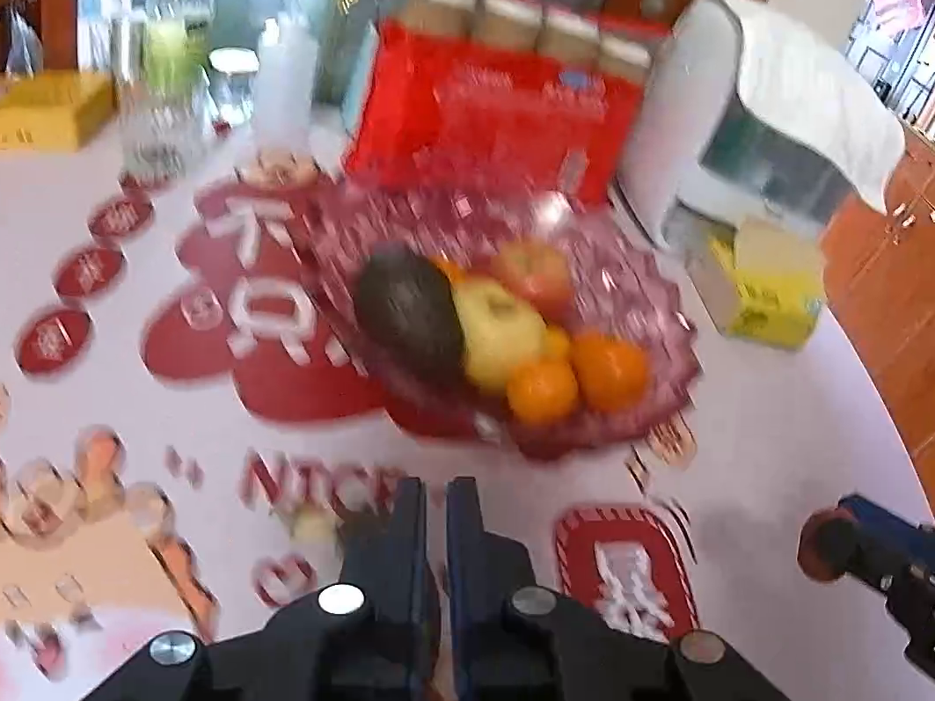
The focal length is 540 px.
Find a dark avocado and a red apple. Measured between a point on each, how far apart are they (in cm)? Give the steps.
Dark avocado: pixel (403, 296), depth ≈ 28.3 cm
Red apple: pixel (529, 268), depth ≈ 36.5 cm
Offset in the image plane ≈ 8.9 cm
Depth offset = 36.5 - 28.3 = 8.2 cm
Distance = sqrt(offset in the image plane^2 + depth offset^2) = sqrt(8.9^2 + 8.2^2) = 12.1 cm
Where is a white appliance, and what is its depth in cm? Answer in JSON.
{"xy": [701, 153], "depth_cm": 45.1}
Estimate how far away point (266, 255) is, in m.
0.39
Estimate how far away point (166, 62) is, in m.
0.44
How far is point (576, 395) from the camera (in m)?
0.29
